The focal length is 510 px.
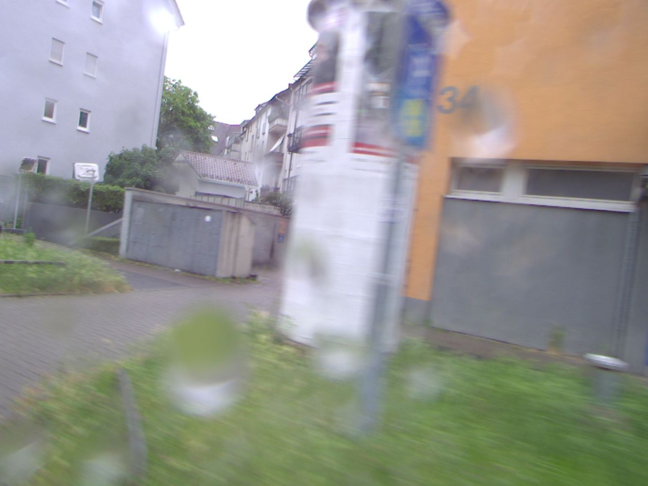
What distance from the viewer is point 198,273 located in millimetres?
12125

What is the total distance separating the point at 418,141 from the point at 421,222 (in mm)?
6632

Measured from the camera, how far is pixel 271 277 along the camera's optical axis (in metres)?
15.2

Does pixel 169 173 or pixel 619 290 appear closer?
pixel 619 290

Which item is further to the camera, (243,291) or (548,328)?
(243,291)

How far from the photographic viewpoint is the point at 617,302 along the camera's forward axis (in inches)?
337

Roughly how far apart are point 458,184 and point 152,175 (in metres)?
17.3

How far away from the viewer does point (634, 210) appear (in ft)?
27.9

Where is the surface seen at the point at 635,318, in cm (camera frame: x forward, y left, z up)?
(826, -460, -109)

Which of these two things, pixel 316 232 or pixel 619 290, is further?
pixel 619 290

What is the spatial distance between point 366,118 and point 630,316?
5.52 metres

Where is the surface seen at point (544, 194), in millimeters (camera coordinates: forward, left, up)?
(9454, -3804, 811)

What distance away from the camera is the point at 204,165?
39823 mm

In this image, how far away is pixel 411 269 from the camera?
9.86 m

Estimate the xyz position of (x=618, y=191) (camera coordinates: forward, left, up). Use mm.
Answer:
(8937, -4733, 805)

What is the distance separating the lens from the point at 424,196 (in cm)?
1000

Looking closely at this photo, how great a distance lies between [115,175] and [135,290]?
17435 millimetres

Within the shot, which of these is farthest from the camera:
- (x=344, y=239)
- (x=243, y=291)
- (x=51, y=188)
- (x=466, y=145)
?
(x=51, y=188)

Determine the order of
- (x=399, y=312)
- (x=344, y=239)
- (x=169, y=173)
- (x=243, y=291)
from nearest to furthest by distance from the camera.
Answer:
(x=399, y=312)
(x=344, y=239)
(x=243, y=291)
(x=169, y=173)

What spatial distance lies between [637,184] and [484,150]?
236cm

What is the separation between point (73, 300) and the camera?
7266 millimetres

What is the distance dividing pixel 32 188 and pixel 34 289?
1148cm

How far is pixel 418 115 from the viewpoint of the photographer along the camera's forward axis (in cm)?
335
